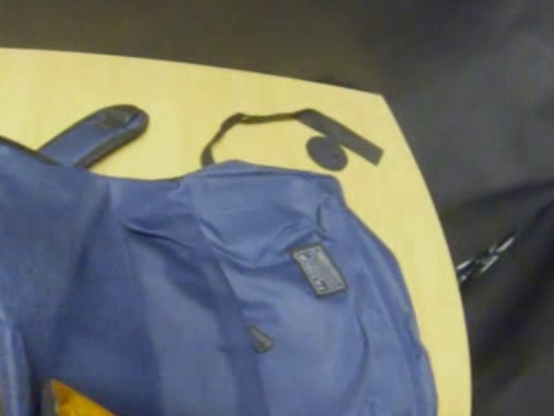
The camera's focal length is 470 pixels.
depth of the spot at pixel column 402, row 208 ... 58.2 centimeters
depth at the spot at pixel column 188, row 76 ... 60.2 centimeters
real distance the spot at pixel column 281, row 346 to the spot at pixel column 365, row 375 ... 8.0 centimeters
greater camera distance (the spot at pixel column 349, row 214, the spot at pixel column 281, row 346) ... The spot at pixel column 349, row 214
sensor-to-spot at pixel column 365, row 375 distance ... 35.7 centimeters
deeper object, the spot at pixel column 49, row 389 vs the spot at pixel column 403, row 201 ... The spot at pixel column 403, row 201
real distance the spot at pixel column 403, row 201 to the spot at pixel column 188, row 76 ... 33.1 centimeters
the spot at pixel column 402, row 208 → the spot at pixel column 49, row 389 length ... 51.9 centimeters
